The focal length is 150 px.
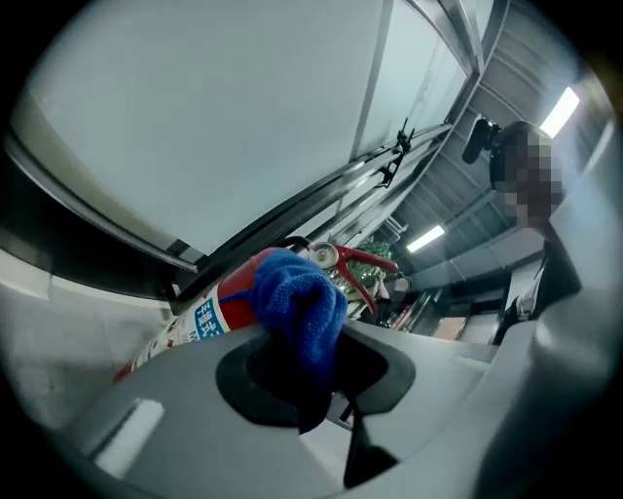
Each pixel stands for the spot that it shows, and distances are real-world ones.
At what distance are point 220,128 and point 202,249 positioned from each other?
1.015 feet

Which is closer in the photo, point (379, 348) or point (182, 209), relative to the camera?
point (379, 348)

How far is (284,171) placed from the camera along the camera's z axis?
0.359 metres

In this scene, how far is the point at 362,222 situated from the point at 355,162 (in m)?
1.028

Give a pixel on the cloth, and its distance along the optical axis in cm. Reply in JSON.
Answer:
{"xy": [297, 312], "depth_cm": 9.1}

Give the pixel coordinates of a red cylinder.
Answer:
(219,300)

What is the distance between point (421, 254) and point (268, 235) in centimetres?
422.0

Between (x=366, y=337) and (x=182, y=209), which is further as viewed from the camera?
(x=182, y=209)

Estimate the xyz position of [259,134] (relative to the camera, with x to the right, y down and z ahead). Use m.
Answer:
(-0.101, -0.222, 0.238)

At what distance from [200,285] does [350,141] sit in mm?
643

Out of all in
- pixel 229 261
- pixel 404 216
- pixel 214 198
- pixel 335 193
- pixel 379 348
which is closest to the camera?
pixel 379 348

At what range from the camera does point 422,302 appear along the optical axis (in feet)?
9.972

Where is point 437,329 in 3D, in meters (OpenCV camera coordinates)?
(2.963, 1.917, 2.534)

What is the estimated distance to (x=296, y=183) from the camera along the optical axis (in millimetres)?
429

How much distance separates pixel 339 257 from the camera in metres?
0.184

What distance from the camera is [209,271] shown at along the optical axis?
348mm

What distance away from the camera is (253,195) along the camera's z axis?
13.84 inches

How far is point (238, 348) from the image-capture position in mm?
62

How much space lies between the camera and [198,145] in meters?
0.177
